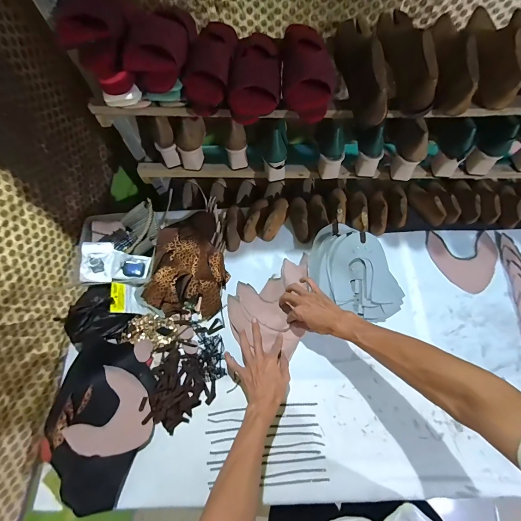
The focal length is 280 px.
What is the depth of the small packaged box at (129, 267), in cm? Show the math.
Opposite edges: (118, 268), (149, 274)
True size ≈ 8.2 cm
Size in pixels = √((149 − 118)² + (274 − 268)²) = 32 px
Depth = focal length × true size ÷ size in pixels = 280 × 8.2 ÷ 32 = 71.8 cm
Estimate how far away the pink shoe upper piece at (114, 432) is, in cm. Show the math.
Opposite edges: (133, 374), (81, 455)
True size ≈ 20.2 cm
Size in pixels = √((133 − 81)² + (455 − 374)²) = 96 px
Depth = focal length × true size ÷ size in pixels = 280 × 20.2 ÷ 96 = 58.9 cm
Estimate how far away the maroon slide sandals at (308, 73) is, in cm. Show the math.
Opposite edges: (308, 25), (310, 123)
True size ≈ 18.7 cm
Size in pixels = √((310 − 308)² + (123 − 25)²) = 98 px
Depth = focal length × true size ÷ size in pixels = 280 × 18.7 ÷ 98 = 53.4 cm
